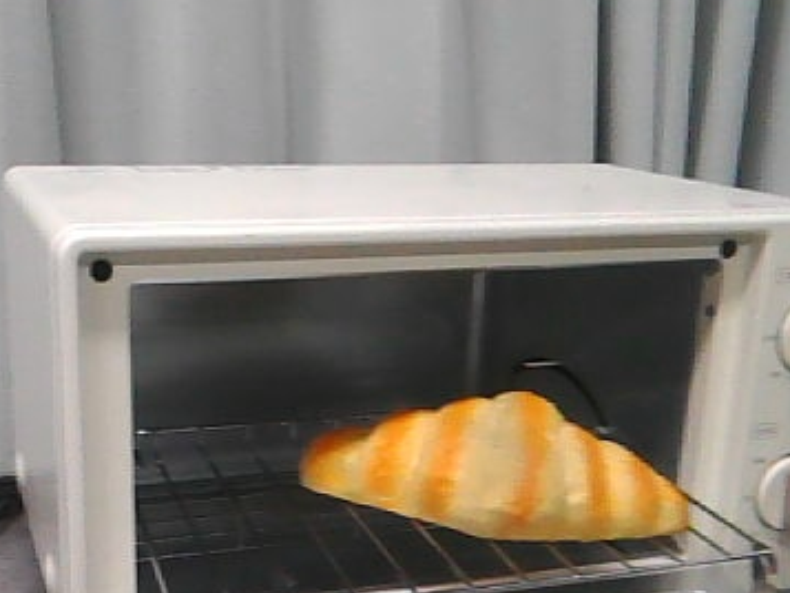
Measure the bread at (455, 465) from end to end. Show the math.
True size ~ 14.1 cm
Endpoints: (302, 465), (647, 465)
Size in the image = 647 - 302 = 345 px
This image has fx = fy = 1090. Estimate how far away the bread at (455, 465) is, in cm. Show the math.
Distance from the camera = focal length * true size / size in the image = 1090 * 14.1 / 345 = 44.5 cm
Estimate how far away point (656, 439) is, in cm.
52.3
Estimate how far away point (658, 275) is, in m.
0.510
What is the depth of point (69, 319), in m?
0.376
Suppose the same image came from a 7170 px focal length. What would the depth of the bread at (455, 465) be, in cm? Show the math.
Distance from the camera = focal length * true size / size in the image = 7170 * 14.1 / 345 = 293.0 cm
